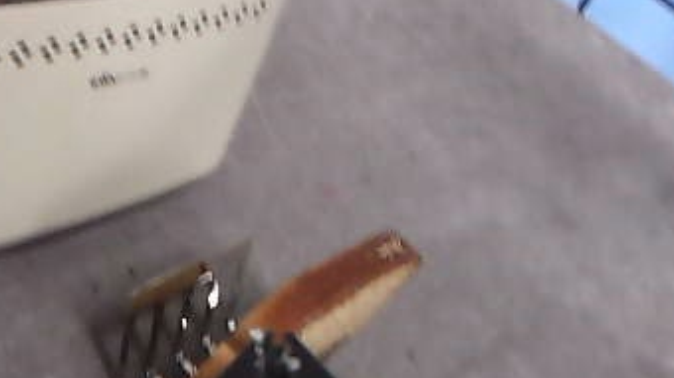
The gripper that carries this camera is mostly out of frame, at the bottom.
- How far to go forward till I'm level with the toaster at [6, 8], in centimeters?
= 23.3
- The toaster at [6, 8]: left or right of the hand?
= left
